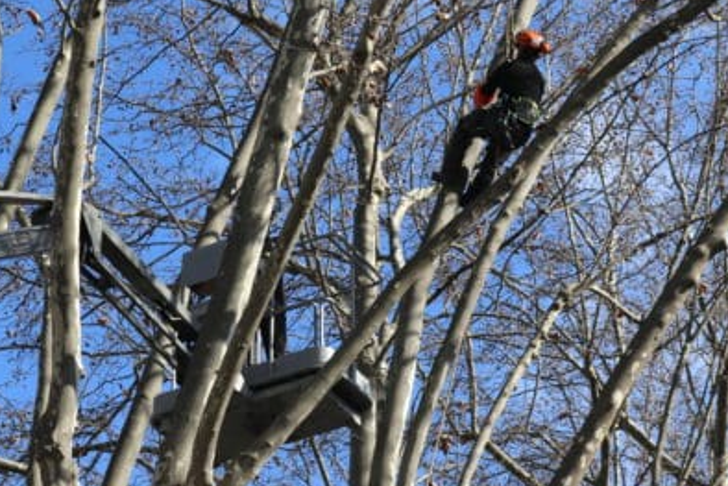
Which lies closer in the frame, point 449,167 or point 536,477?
point 449,167

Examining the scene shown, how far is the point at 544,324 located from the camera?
566 inches

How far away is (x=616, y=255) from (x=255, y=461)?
6.16 meters

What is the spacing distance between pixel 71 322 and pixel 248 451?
35.8 inches

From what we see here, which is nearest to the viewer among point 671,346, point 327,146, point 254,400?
point 327,146

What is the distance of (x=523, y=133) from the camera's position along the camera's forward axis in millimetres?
13861

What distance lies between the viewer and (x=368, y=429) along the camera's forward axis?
13.6 metres

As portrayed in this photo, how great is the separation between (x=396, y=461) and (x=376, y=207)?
4030 mm

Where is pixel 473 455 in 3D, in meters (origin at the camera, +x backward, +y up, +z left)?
(-13.13, -0.86, -0.44)

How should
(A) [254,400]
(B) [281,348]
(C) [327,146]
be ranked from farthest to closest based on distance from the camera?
(B) [281,348], (A) [254,400], (C) [327,146]

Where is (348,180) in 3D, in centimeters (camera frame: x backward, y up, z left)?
(-1789, 35, 9)

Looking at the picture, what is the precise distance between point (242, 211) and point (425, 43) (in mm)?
1164

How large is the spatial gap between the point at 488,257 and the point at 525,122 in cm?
125

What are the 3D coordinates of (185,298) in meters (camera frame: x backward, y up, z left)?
(-14.42, -0.25, 0.79)

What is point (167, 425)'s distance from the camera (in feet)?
38.3

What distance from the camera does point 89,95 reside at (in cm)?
1045

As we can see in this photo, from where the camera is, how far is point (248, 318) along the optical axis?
1042 centimetres

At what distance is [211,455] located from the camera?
10.4 meters

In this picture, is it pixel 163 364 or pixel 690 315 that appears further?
pixel 690 315

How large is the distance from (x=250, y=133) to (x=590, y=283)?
5.98 ft

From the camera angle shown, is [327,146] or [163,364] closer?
[327,146]

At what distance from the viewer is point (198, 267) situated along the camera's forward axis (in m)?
14.6

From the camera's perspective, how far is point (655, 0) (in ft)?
40.3
